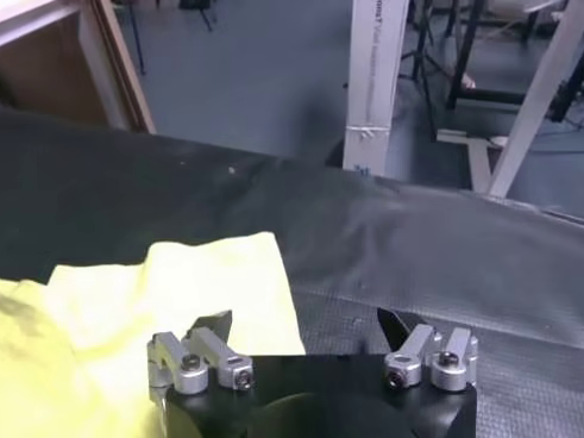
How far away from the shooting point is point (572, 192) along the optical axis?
1550mm

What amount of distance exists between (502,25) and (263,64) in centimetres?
173.7

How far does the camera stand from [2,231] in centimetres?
31.3

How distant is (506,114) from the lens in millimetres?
1935

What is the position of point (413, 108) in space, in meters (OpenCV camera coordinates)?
(0.613, -0.555, 1.992)

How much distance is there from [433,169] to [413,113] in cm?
45.3

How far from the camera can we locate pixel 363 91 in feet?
3.160

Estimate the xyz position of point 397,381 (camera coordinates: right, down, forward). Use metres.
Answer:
(0.040, 0.062, 0.148)

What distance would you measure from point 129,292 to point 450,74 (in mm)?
2307

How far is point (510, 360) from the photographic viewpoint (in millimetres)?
229

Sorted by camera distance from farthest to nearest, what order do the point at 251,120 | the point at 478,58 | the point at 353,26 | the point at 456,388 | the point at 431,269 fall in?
the point at 478,58
the point at 251,120
the point at 353,26
the point at 431,269
the point at 456,388

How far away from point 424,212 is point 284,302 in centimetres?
14.0

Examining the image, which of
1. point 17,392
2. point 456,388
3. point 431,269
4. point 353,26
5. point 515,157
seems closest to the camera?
point 456,388

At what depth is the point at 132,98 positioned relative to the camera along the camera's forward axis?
3.551 feet

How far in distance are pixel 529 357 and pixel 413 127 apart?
1768 mm

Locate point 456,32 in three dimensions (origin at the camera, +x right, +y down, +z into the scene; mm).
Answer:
(1047, -1186, 2512)

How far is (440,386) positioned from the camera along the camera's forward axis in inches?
5.80

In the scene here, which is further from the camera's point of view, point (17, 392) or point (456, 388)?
point (17, 392)

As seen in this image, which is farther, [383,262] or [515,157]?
[515,157]

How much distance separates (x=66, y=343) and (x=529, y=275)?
307 mm

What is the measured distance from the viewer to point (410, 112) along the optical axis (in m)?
1.964

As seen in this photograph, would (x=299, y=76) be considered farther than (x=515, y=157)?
Yes

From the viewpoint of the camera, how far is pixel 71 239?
30.4 centimetres
